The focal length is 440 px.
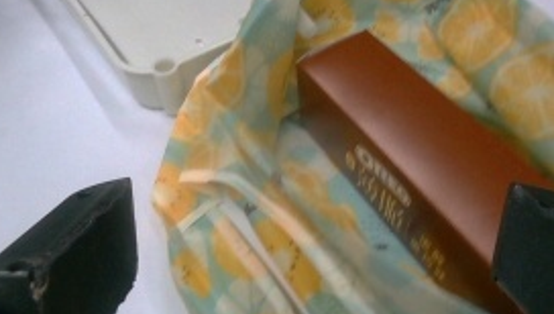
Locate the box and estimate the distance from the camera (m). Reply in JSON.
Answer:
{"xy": [420, 170], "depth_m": 0.201}

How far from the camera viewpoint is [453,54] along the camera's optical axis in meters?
0.268

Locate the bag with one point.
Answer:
(328,245)

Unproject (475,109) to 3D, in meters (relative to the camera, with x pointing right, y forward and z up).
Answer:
(0.115, 0.259, 0.027)

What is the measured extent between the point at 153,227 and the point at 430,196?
0.484 ft

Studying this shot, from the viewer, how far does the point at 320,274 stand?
198mm

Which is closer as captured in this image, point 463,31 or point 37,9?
point 463,31

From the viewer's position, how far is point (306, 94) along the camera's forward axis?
0.844 ft

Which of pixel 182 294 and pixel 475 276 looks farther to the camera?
pixel 182 294

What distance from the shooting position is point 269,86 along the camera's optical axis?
0.240 meters

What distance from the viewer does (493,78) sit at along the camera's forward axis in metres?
0.240

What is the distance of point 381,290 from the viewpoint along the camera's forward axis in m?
0.144

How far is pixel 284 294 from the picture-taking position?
0.200 metres

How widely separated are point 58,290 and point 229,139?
180 millimetres

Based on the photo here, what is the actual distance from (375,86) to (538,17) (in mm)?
87

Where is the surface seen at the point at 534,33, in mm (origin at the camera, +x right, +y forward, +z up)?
(130, 228, 62)

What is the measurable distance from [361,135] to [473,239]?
0.072 meters

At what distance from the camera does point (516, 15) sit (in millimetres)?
238

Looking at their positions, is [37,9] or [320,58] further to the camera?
[37,9]
